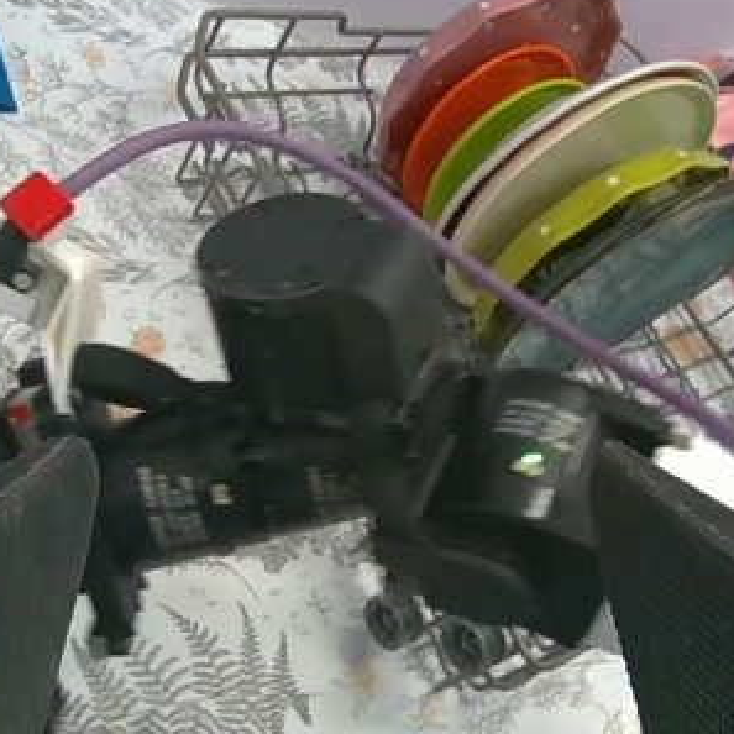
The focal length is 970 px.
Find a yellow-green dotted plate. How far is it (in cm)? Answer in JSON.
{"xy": [480, 139], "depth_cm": 61.8}
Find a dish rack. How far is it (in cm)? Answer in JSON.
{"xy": [305, 77], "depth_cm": 75.2}
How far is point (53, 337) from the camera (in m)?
0.328
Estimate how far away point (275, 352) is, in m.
0.293
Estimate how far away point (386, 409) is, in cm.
30.3
